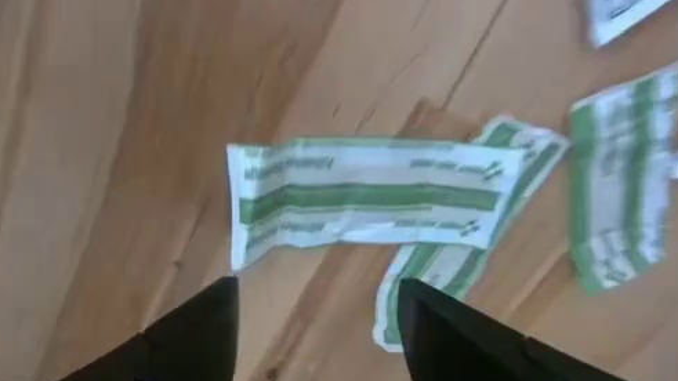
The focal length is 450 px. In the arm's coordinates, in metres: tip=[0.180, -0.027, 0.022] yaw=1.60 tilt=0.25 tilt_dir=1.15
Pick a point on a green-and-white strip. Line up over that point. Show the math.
Green-and-white strip: at (367, 196)
Spot straight below the gripper: (292, 248)
Offset right in the image ≈ 0.022 m
Offset up in the image ≈ 0.015 m
Image right, in the arm's axes = (cos(yaw), sin(yaw)) = (cos(1.60), sin(1.60)) = (-0.029, 1.000)
Image up, in the arm's axes = (-sin(yaw), cos(yaw)) = (-1.000, -0.029)
Move = offset right * image right + offset up * image up = 0.022 * (-0.029, 1.000) + 0.015 * (-1.000, -0.029) = (-0.016, 0.022) m
Target = tip + move = (0.180, -0.027) + (-0.016, 0.022) = (0.164, -0.005) m
Distance to move = sqrt((-0.016)^2 + 0.022^2) = 0.027 m
Already lined up (within 0.02 m)? 0.027 >= 0.02, so no
